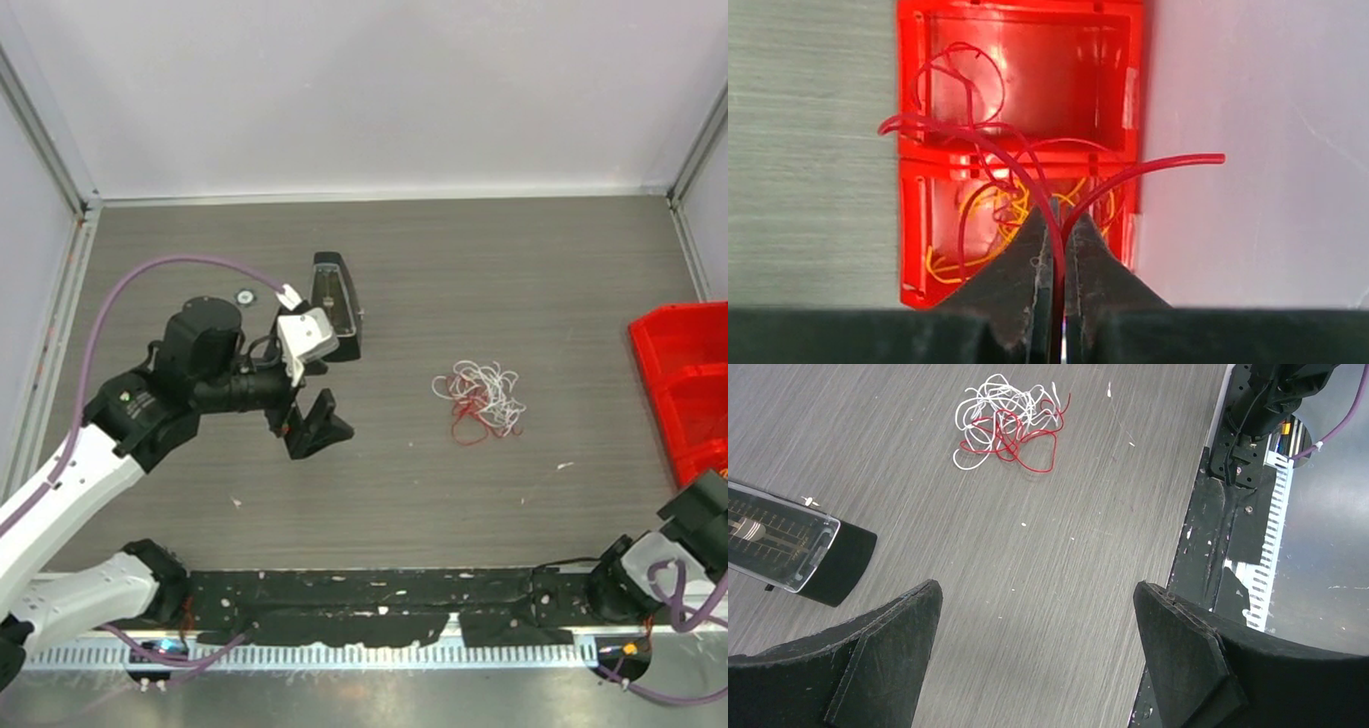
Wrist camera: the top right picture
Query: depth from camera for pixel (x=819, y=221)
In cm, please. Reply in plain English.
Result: Pixel (x=819, y=221) lies at roughly 46.9 centimeters from the camera.
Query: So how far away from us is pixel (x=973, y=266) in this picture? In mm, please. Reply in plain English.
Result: Along the camera's viewing axis, pixel (x=973, y=266) is 461 millimeters out.
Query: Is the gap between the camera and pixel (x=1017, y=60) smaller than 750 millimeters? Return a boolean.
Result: True
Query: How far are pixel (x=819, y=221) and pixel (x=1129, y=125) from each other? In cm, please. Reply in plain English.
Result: The straight-line distance between pixel (x=819, y=221) and pixel (x=1129, y=125) is 26.5 centimeters.
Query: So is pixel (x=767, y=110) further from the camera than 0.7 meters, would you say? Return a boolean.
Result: False
